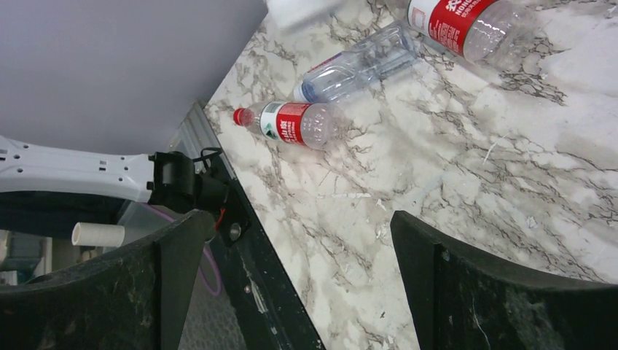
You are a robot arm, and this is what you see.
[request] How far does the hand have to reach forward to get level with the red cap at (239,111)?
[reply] approx. 367 mm
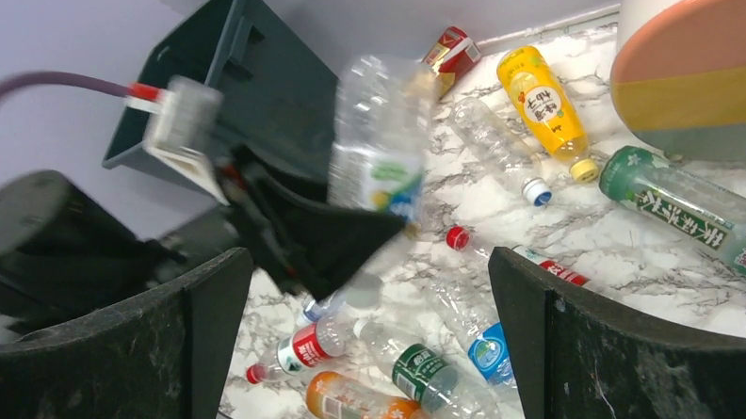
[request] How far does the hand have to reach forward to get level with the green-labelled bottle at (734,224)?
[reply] approx. 132 mm
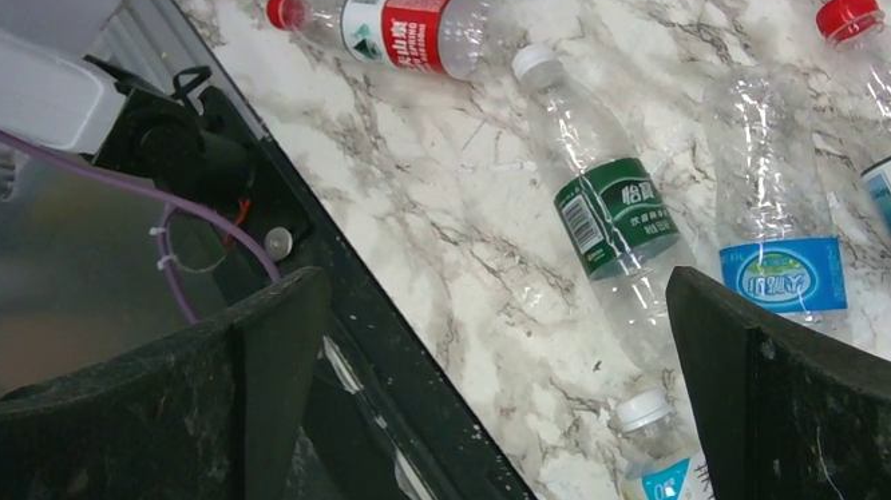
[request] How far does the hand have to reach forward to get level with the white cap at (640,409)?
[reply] approx. 42 mm
